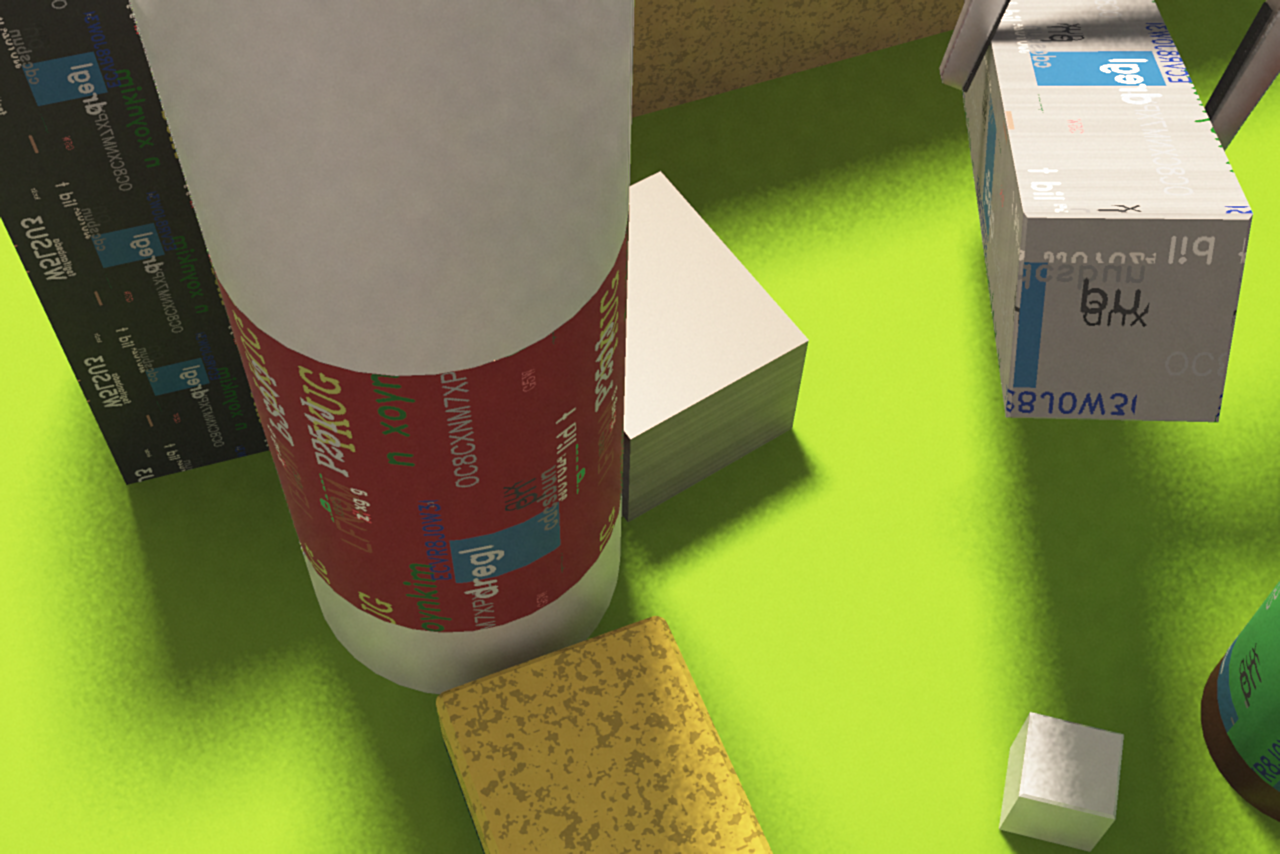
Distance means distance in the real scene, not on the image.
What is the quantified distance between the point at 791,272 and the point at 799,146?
0.178 ft

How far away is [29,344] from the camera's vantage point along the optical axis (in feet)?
1.681

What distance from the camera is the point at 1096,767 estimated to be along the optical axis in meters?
0.418

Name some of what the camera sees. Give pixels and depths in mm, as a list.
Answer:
- block (1062, 782): 416 mm

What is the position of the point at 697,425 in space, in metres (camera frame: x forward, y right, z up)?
(0.462, 0.016, 0.000)

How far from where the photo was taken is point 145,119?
37.1 centimetres

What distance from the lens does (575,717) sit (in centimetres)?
41.8

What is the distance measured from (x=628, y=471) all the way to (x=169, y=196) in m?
0.144

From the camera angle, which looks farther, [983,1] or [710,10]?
[710,10]

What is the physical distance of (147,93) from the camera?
36.5 cm

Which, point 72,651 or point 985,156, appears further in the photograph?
point 72,651

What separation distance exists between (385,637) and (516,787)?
5.4cm

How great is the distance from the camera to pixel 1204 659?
1.521ft

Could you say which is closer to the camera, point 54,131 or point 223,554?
point 54,131

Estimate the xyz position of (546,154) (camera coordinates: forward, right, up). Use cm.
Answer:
(28.5, -1.6, 4.7)

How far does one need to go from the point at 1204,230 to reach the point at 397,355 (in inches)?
6.05

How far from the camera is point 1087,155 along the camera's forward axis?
334mm

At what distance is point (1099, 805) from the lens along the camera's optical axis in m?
0.413
